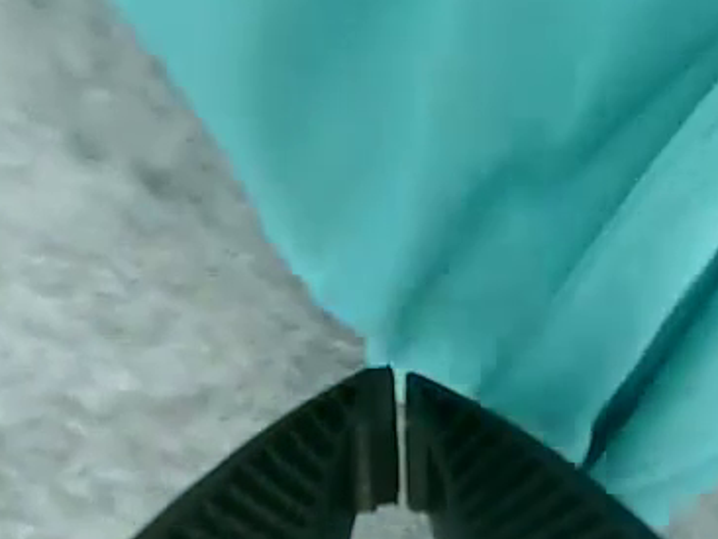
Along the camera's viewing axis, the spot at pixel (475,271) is 13cm out.
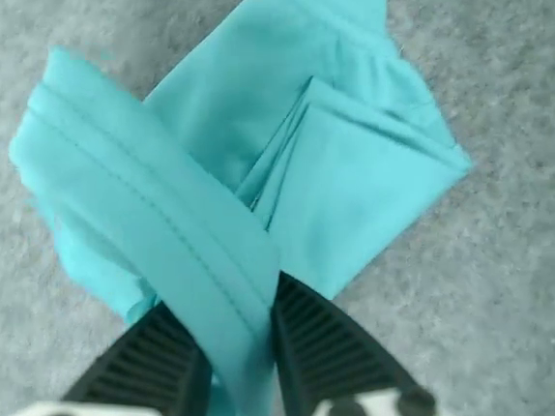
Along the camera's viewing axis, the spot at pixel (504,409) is 23cm out.
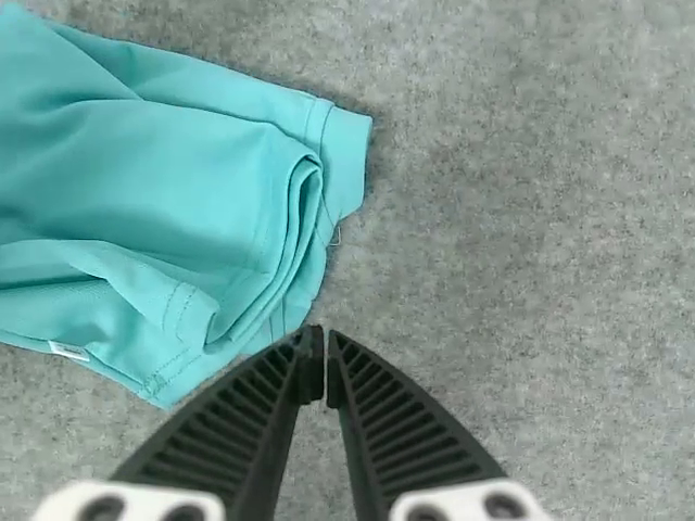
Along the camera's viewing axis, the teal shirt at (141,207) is 22cm out.
